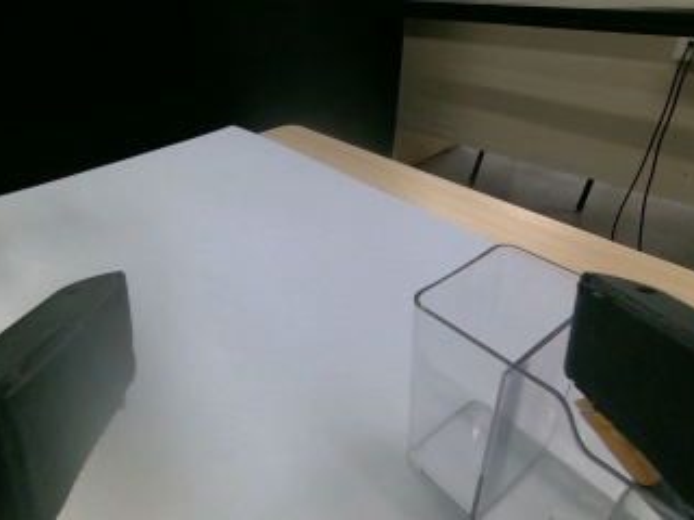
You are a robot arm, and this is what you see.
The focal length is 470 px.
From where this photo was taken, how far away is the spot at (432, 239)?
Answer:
15.9 in.
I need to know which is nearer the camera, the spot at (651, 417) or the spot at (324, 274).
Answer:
The spot at (651, 417).
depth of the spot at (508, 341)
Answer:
9.0 in.
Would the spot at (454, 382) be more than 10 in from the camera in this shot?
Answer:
No.
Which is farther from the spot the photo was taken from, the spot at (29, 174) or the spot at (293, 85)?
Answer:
The spot at (293, 85).
